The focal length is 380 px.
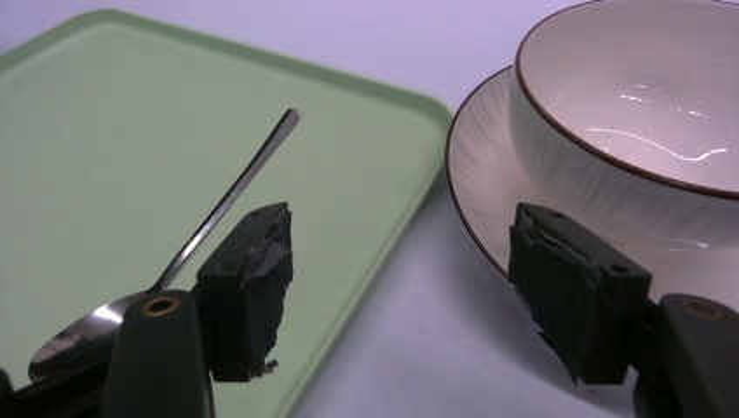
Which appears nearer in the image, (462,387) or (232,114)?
(462,387)

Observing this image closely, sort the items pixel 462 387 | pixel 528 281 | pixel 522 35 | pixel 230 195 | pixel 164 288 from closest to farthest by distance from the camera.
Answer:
pixel 528 281 < pixel 462 387 < pixel 164 288 < pixel 230 195 < pixel 522 35

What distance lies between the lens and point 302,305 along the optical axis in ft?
0.576

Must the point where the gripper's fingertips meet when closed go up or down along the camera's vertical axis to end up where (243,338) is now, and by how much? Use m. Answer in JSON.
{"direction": "down", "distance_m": 0.017}

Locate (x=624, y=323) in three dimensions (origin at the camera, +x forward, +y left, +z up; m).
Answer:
(0.068, -0.046, -0.021)

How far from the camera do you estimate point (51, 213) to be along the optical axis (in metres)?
0.223

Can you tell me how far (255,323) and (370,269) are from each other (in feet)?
0.373

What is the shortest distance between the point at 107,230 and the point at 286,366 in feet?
0.444

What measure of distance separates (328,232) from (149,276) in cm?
9.4

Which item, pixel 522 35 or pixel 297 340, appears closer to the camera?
pixel 297 340

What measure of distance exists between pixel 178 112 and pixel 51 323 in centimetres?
15.3

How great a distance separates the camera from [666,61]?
0.172 m

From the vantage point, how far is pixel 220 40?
303 millimetres

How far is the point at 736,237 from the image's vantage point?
0.124 metres

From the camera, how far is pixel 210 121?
0.260 metres

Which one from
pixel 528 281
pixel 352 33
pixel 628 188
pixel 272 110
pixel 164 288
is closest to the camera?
pixel 528 281

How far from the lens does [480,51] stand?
0.926 ft

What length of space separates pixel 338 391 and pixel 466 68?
225 mm

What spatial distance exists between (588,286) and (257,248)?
0.211 feet

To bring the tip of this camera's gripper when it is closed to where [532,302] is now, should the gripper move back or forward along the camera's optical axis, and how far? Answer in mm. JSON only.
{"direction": "back", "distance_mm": 23}

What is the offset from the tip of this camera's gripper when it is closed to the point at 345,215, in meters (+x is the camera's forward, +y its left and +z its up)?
(0.091, 0.021, 0.003)

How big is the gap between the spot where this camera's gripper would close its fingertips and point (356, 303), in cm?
6.8

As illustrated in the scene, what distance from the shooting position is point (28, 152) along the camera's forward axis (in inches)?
10.17

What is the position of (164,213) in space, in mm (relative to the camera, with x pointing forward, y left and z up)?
(216, 117, -3)

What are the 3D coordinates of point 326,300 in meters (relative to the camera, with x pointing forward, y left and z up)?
(0.176, 0.019, -0.043)

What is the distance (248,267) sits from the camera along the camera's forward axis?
7.2 centimetres

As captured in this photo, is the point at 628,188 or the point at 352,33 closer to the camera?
the point at 628,188
